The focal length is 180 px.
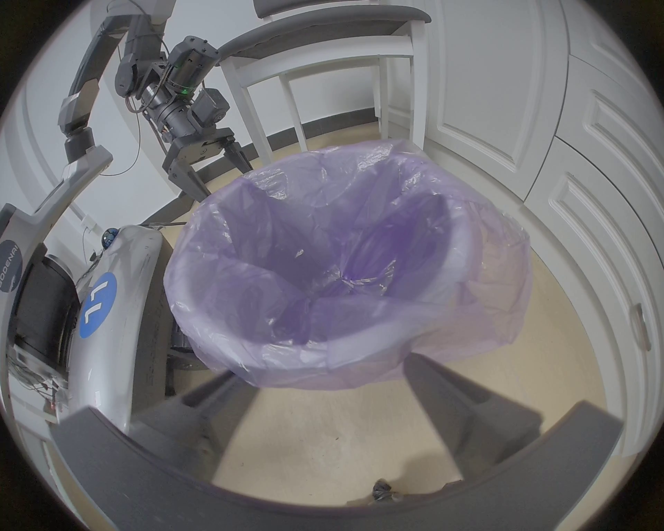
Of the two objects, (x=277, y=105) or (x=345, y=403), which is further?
(x=277, y=105)

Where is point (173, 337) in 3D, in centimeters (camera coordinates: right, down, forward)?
(-24.0, 10.7, 20.4)

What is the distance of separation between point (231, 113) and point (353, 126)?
69.3 cm

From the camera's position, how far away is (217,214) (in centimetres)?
14.4

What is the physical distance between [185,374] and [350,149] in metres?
0.52

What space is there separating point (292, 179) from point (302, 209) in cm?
3.6

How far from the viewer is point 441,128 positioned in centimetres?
42.6

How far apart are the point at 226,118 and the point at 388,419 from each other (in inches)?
50.43

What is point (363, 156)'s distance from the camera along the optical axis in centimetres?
16.3

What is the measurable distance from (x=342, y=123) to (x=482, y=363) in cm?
122.3

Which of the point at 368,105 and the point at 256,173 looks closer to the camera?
the point at 256,173

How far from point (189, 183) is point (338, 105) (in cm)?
108.0

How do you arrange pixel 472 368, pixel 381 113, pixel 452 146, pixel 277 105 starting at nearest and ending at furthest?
1. pixel 472 368
2. pixel 452 146
3. pixel 381 113
4. pixel 277 105

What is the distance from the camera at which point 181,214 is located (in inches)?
29.27

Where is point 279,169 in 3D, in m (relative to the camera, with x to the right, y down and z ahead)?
(-0.057, -0.108, 0.181)

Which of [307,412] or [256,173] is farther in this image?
[307,412]

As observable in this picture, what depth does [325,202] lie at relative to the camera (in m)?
0.20

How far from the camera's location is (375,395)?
23.9cm

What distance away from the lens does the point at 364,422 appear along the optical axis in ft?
0.71

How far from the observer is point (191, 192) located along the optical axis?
15.8 centimetres

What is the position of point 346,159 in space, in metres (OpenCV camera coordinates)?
(0.016, -0.113, 0.171)

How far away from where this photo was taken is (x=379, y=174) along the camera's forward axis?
0.16 m

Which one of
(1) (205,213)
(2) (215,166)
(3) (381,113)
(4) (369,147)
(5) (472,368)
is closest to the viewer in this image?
(1) (205,213)
